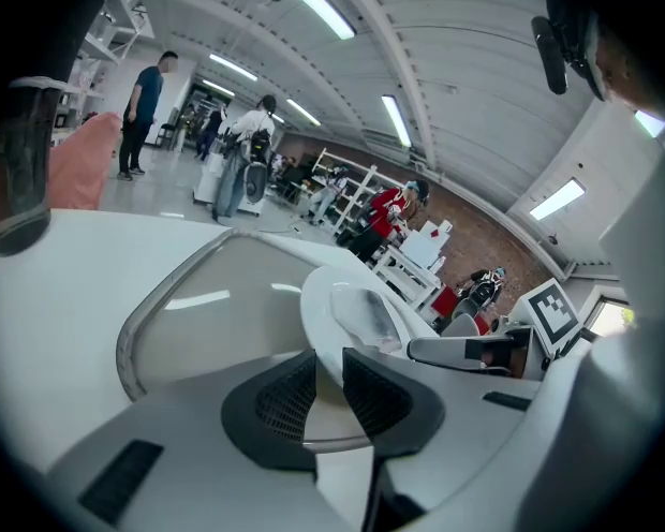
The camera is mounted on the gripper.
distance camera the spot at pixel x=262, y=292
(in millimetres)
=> 167
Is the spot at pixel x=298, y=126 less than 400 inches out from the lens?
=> yes
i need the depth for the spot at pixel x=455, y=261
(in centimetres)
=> 308.1
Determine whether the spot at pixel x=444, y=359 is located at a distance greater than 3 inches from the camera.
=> yes
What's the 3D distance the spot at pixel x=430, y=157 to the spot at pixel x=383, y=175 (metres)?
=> 1.147
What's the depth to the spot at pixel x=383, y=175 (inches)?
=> 138.5
